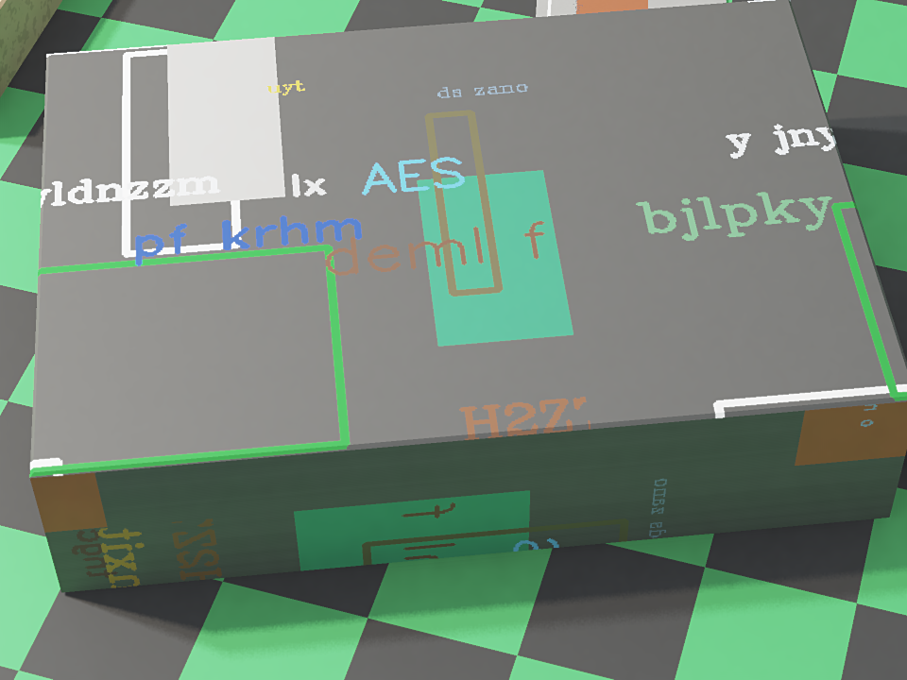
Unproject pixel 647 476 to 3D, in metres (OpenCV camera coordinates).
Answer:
(0.042, 0.030, 0.450)

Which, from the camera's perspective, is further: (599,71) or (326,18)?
(326,18)

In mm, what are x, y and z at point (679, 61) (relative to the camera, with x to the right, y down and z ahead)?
(56, -69, 509)

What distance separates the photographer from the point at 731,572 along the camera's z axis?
46.3 cm

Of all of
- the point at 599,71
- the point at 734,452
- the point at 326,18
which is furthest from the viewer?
the point at 326,18

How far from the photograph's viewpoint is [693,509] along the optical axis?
461 millimetres

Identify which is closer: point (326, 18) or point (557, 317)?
point (557, 317)

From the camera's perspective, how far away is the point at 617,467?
44.7 cm

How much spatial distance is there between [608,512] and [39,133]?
0.201 m

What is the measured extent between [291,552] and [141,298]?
6.5 centimetres

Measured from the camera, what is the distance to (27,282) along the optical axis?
1.716 feet

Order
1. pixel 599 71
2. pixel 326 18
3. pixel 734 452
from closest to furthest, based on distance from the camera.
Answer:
pixel 734 452 → pixel 599 71 → pixel 326 18

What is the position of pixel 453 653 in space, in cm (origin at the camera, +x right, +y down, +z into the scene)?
(0.0, 6.8, 45.0)

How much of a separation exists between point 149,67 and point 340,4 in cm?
9.7

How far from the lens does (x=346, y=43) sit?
1.690 ft

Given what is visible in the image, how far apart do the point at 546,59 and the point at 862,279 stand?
101 mm

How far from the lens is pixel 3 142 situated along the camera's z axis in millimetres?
557

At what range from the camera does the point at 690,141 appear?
491 millimetres

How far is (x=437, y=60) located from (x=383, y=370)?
0.100 meters

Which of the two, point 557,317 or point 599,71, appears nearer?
point 557,317

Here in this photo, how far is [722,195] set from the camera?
47.9 cm

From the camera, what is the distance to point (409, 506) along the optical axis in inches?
17.70
